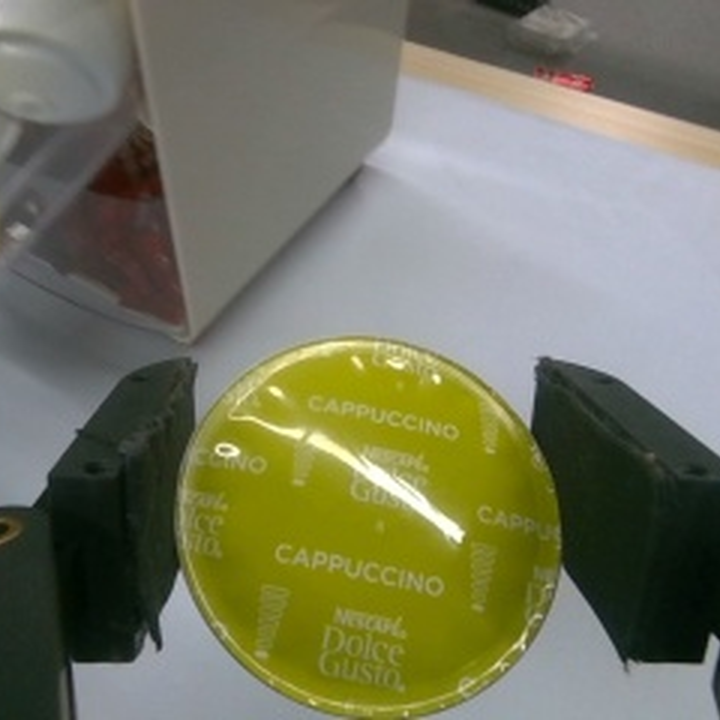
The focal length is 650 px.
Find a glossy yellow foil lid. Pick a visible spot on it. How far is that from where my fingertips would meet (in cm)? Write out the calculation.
Where the fingertips would meet: at (356, 397), depth ~ 11.2 cm
Glossy yellow foil lid: at (370, 541), depth ~ 8.2 cm
Ahead = object depth - fingertip depth = 8.2 - 11.2 = -3.0 cm
Right of the fingertips ~ -0.1 cm
Down from the fingertips ~ 1.6 cm
Total distance = sqrt(ahead**2 + right**2 + down**2) = sqrt((-3.0)**2 + (-0.1)**2 + 1.6**2) = 3.4 cm
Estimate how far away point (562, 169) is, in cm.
33.4
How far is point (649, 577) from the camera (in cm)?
7.1
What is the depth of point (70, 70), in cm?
15.0
